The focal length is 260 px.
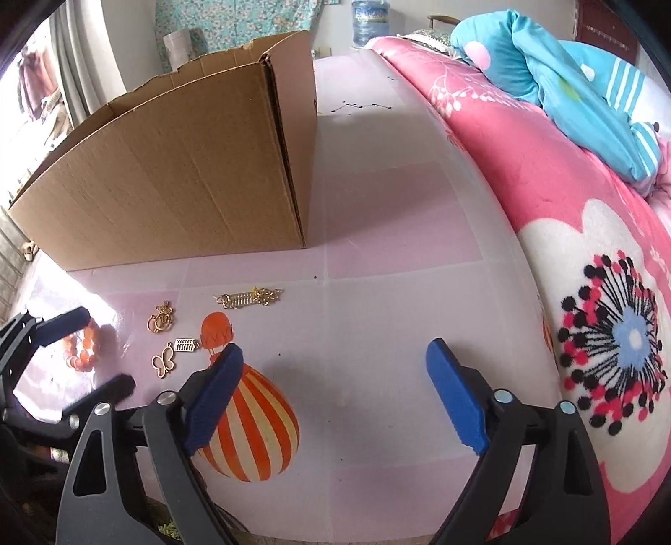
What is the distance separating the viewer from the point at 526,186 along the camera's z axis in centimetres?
16.0

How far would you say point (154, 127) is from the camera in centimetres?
7.4

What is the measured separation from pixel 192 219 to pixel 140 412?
10.4cm

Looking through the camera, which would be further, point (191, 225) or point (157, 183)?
point (191, 225)

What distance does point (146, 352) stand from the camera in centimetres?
12.6

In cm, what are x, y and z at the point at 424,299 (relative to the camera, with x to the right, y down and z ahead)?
(4.9, 1.2, 13.4)

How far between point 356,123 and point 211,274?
0.693 feet

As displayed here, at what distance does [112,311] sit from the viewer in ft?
0.47

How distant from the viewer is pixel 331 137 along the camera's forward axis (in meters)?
0.23

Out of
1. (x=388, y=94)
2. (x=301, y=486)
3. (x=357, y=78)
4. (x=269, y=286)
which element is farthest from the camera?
(x=357, y=78)

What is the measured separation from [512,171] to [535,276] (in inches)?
3.92

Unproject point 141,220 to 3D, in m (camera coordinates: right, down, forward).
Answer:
(-0.116, -0.034, 0.122)

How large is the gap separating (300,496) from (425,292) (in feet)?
0.40

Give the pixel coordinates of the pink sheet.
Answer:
(378,294)

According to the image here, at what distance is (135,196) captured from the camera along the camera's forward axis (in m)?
0.10

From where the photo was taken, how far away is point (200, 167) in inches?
3.84

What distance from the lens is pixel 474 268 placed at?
0.14m

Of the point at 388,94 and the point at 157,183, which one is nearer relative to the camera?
the point at 157,183

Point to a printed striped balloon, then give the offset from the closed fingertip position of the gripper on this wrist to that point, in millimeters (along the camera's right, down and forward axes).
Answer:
(252, 436), offset (-40, 40, -27)
